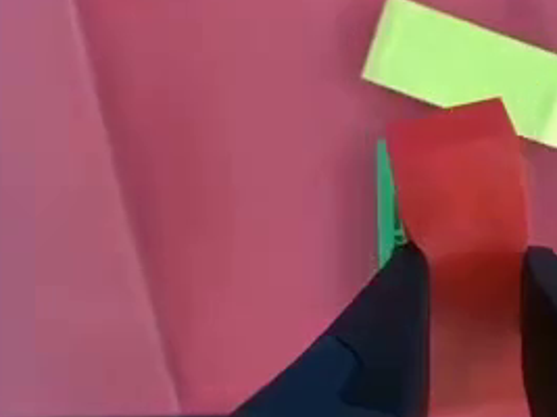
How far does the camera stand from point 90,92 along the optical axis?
0.176 m

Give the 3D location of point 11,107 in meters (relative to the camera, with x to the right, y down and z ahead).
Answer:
(-0.065, -0.026, 0.182)

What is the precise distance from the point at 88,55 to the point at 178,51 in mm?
22

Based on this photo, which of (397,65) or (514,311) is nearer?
(514,311)

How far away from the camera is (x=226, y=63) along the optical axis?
0.167m

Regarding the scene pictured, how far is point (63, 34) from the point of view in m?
0.175

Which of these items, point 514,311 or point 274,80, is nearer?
point 514,311

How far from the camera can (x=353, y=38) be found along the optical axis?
15.7 centimetres

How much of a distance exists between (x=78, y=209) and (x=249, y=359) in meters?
0.057

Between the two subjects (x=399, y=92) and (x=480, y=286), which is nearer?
(x=480, y=286)

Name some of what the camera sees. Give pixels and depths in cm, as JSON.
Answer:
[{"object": "red eraser", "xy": [462, 236], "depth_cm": 9.9}, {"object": "yellow eraser", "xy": [478, 67], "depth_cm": 14.1}]

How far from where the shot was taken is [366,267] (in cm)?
16.8

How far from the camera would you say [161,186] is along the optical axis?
0.579 ft

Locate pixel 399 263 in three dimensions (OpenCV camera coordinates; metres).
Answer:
(0.018, 0.008, 0.098)

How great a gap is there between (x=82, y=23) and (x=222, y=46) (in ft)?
0.114

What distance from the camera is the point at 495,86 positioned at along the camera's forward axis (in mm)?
141

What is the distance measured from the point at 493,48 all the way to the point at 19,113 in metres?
0.117

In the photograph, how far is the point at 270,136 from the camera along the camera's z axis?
16.7 centimetres
